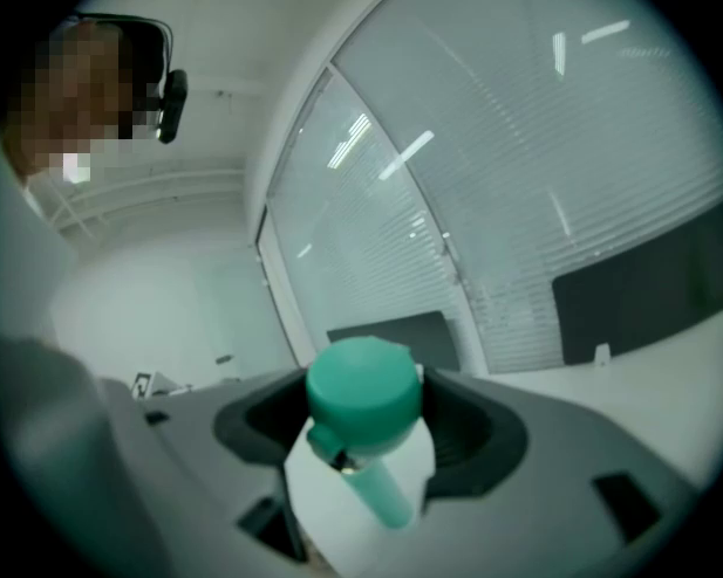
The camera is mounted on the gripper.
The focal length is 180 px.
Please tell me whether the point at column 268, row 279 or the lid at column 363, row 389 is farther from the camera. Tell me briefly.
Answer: The point at column 268, row 279, I'd say.
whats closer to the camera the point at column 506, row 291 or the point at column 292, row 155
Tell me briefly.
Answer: It looks like the point at column 506, row 291 is nearer.
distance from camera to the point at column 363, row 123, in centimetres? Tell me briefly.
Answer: About 56.7 cm.
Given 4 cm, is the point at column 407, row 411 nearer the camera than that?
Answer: No
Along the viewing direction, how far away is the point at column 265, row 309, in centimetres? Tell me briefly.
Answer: Roughly 216.1 cm from the viewpoint.
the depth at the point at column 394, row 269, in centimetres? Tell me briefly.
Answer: Approximately 66.2 cm.
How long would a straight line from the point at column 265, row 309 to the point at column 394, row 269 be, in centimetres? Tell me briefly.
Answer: Straight line: 208.1 cm.
